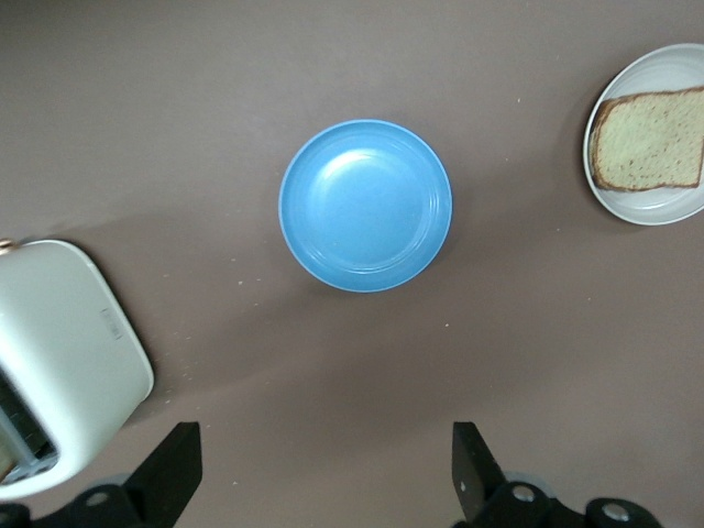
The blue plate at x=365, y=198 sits 0.503 m from the camera.
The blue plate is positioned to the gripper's right.
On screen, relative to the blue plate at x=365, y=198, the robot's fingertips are lower.
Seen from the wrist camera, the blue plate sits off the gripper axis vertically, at 0.115 m up.
